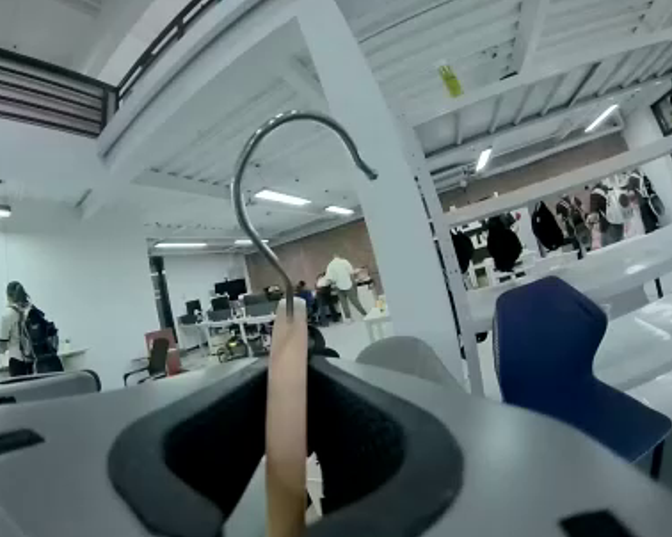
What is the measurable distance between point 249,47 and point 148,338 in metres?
3.707

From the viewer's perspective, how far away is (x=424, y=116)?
963 millimetres

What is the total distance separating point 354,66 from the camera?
95.2 cm

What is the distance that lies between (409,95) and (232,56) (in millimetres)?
1956

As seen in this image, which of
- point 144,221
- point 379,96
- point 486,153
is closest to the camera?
point 379,96

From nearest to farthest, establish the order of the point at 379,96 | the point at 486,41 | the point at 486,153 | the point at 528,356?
the point at 528,356
the point at 379,96
the point at 486,41
the point at 486,153

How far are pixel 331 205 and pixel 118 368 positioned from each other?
4531 mm

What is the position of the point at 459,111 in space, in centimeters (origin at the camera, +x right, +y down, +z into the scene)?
(54.3, -64.3, 98.4)

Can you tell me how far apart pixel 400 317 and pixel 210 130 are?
2.383m

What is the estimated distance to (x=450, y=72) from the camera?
94.5 centimetres

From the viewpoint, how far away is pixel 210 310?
517.6cm

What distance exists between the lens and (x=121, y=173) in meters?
1.959

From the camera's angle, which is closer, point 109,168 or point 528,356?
point 528,356

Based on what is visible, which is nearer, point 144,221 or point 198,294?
point 144,221

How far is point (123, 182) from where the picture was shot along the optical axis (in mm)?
2118

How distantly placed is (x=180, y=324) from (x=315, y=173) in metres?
3.907

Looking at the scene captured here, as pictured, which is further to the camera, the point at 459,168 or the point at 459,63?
the point at 459,168

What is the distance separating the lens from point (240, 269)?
224.60 inches

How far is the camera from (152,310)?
3410mm

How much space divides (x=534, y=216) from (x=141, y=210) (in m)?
4.694

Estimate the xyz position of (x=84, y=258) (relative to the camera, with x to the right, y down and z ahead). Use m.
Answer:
(-3.188, -0.022, 2.570)

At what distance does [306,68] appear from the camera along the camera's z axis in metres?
1.738

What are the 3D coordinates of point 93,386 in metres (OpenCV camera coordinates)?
(-0.190, 0.104, 0.161)
